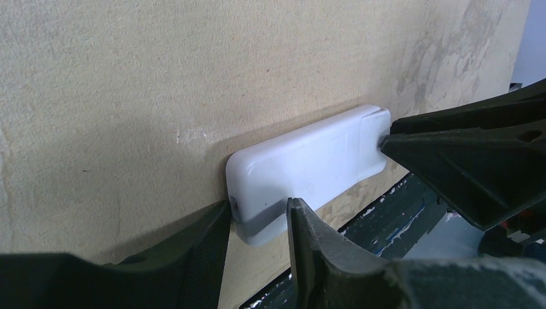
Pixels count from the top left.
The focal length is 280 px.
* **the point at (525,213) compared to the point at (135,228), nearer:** the point at (135,228)
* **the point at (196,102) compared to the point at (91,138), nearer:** the point at (91,138)
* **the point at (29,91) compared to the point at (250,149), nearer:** the point at (29,91)
